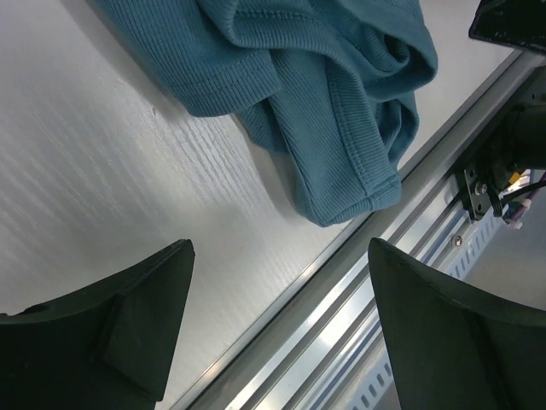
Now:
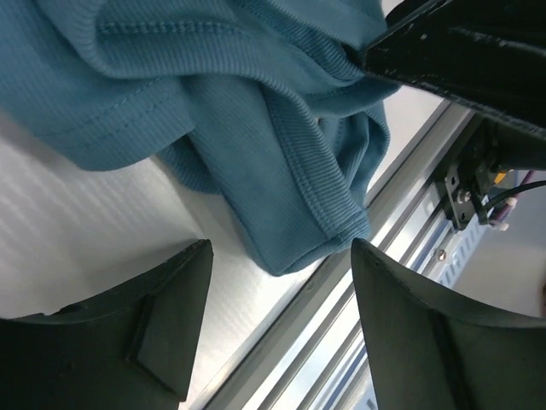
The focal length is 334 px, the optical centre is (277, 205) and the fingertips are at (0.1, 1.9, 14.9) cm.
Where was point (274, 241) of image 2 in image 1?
[323, 193]
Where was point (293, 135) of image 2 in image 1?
[346, 106]
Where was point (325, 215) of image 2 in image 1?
[366, 175]
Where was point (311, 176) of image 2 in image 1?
[357, 141]
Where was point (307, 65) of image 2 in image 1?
[355, 56]
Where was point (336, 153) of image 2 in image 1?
[377, 125]
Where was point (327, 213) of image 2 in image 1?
[368, 173]
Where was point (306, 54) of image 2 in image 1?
[355, 47]
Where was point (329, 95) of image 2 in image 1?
[372, 83]
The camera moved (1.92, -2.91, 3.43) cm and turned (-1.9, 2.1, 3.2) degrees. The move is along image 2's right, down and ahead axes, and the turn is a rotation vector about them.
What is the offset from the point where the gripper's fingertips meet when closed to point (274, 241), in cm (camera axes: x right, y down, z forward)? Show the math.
In image 1: (323, 193)
Lens distortion: small
With the camera's turn undone = (323, 193) rotated by (1.9, -2.1, -3.2) degrees = (310, 180)
Shift in y = 180 − 241 = -61 px
Pixels from centre = 180 − 205 = -25 px
Depth = (focal length × move down − pixels from centre × move ahead) / shift = (334 × (-2.91) − (-25) × 3.43) / (-61) = (-971.94 − (-85.75)) / (-61) = -886.19 / (-61) = 14.5 cm
Right of the camera = (x − centre x) × depth / focal length = (274 − 277) × 14.5 / 334 = -0.1 cm
Down from the camera = (y − centre y) × depth / focal length = (241 − 205) × 14.5 / 334 = 1.6 cm
From the fingertips = (right, down, depth) − fingertips = (-0.1, 1.6, 14.5) − (0.1, 1.9, 14.9) = (-0.2, -0.3, -0.4) cm
If I closed now, would that point be between the fingertips? yes
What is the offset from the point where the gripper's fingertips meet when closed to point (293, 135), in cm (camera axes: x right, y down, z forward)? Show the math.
In image 1: (346, 106)
Lens distortion: small
With the camera's turn undone = (346, 106) rotated by (1.9, -2.1, -3.2) degrees = (328, 91)
Shift in y = 91 − 135 = -44 px
Pixels from centre = 91 − 205 = -114 px
Depth = (focal length × move down − pixels from centre × move ahead) / shift = (334 × (-2.91) − (-114) × 3.43) / (-44) = (-971.94 − (-391.02)) / (-44) = -580.92 / (-44) = 13.2 cm
Right of the camera = (x − centre x) × depth / focal length = (293 − 277) × 13.2 / 334 = 0.6 cm
Down from the camera = (y − centre y) × depth / focal length = (135 − 205) × 13.2 / 334 = -2.8 cm
From the fingertips = (right, down, depth) − fingertips = (0.6, -2.8, 13.2) − (0.1, 1.9, 14.9) = (0.5, -4.7, -1.7) cm
If I closed now, would that point be between the fingertips? no
